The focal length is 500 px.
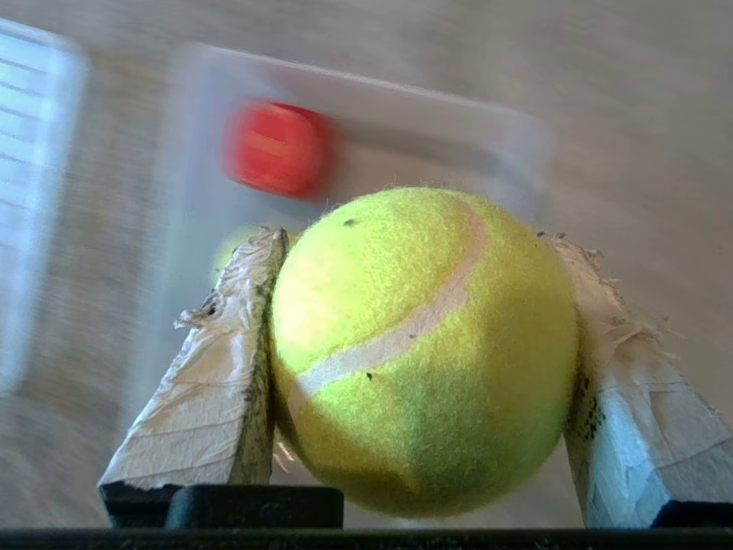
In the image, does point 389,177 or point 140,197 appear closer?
point 389,177

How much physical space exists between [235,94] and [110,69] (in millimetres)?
104

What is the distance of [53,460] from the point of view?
15.94 inches

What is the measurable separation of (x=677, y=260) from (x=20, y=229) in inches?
18.73

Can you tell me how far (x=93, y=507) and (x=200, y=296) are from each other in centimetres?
20.4

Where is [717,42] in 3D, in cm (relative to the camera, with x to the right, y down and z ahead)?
(20.1, -13.4, 28.1)

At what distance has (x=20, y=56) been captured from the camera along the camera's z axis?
386mm

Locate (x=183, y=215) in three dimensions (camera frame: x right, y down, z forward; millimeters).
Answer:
(-134, -44, 363)

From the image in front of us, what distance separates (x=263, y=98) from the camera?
13.56 inches

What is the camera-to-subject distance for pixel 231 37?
13.68 inches

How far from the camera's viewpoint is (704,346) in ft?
0.956

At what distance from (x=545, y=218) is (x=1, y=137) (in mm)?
419

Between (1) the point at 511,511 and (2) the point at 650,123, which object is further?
(1) the point at 511,511

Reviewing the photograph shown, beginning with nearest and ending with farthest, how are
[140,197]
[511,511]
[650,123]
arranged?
1. [650,123]
2. [511,511]
3. [140,197]

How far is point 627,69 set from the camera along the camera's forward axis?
0.292 metres

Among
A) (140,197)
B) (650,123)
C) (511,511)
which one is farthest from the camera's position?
(140,197)

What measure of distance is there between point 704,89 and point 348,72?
214mm

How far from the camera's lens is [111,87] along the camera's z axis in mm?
371

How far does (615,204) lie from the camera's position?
29.8 centimetres

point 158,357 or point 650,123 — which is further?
point 158,357

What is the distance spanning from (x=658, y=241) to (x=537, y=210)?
73 mm

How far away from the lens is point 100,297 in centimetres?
38.4

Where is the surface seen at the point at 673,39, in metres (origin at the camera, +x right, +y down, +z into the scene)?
(0.179, -0.138, 0.286)
